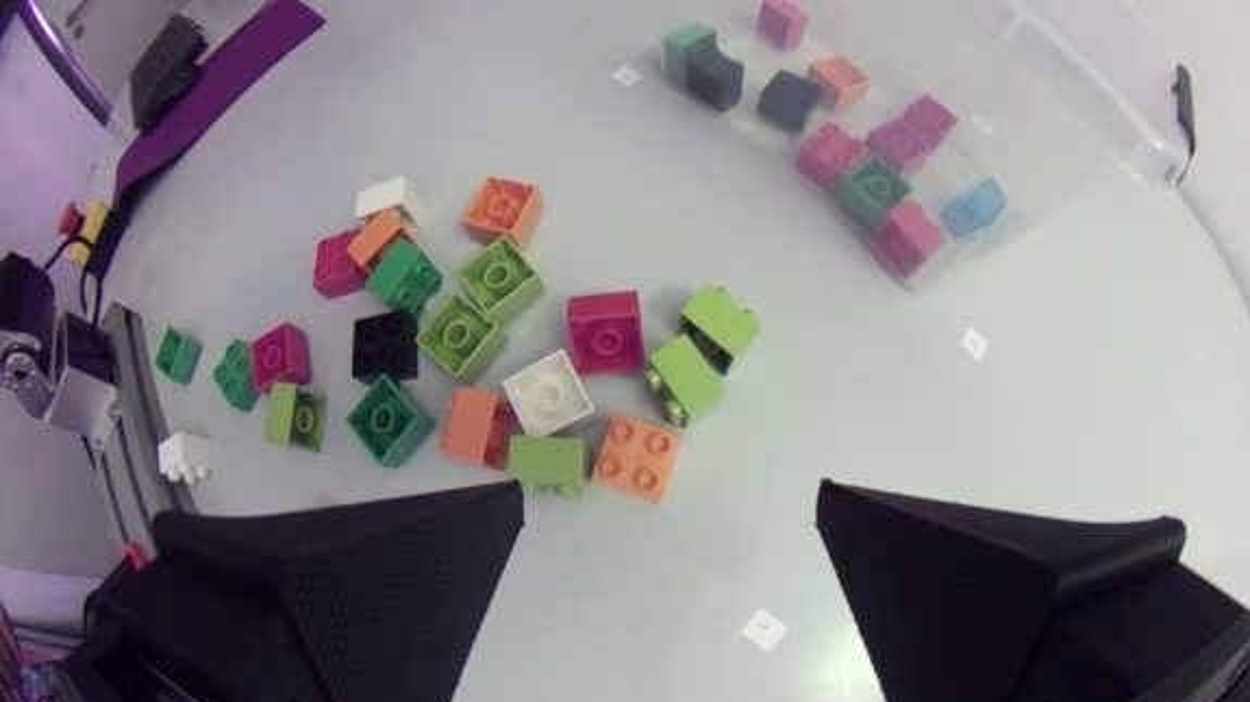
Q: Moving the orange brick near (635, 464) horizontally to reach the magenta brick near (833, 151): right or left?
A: right
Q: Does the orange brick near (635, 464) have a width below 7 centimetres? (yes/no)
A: yes
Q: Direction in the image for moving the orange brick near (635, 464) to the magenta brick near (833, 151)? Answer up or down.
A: up
